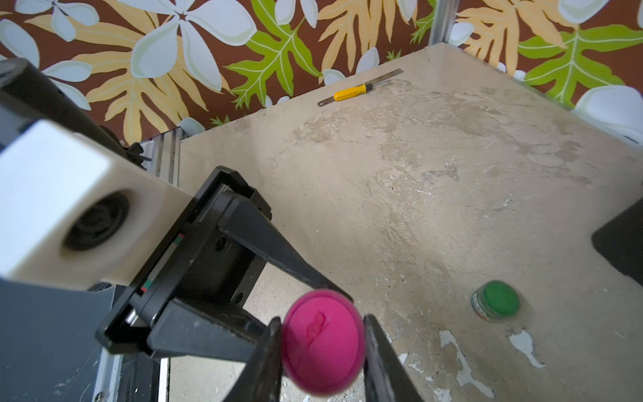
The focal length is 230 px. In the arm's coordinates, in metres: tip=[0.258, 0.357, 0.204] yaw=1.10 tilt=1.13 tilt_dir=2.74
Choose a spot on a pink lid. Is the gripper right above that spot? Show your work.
Pink lid: pixel (322, 335)
Spot straight below the gripper: (321, 329)
Offset right in the image: about 0.002 m
Offset up in the image: about -0.004 m
Image right, in the arm's axes = (cos(yaw), sin(yaw)) = (cos(1.10), sin(1.10)) = (0.454, 0.891)
Image up, in the arm's axes = (-sin(yaw), cos(yaw)) = (-0.891, 0.454)
Move = offset right * image right + offset up * image up = 0.002 * (0.454, 0.891) + (-0.004) * (-0.891, 0.454) = (0.004, 0.000) m
New position = tip + move = (0.258, 0.357) + (0.004, 0.000) = (0.262, 0.357) m
Length of the move = sqrt(0.004^2 + 0.000^2) = 0.004 m
Lined up (within 0.02 m)? 0.004 < 0.02, so yes
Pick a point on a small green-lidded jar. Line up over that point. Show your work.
Small green-lidded jar: pixel (494, 299)
Spot straight below the gripper: (321, 329)
Offset right in the image: about 0.155 m
Offset up in the image: about 0.050 m
Image right, in the arm's axes = (cos(yaw), sin(yaw)) = (cos(1.10), sin(1.10)) = (0.454, 0.891)
Image up, in the arm's axes = (-sin(yaw), cos(yaw)) = (-0.891, 0.454)
Move = offset right * image right + offset up * image up = 0.155 * (0.454, 0.891) + 0.050 * (-0.891, 0.454) = (0.026, 0.161) m
New position = tip + move = (0.258, 0.357) + (0.026, 0.161) = (0.284, 0.518) m
Length of the move = sqrt(0.026^2 + 0.161^2) = 0.163 m
Lined up before moving (within 0.02 m)? 0.163 >= 0.02, so no
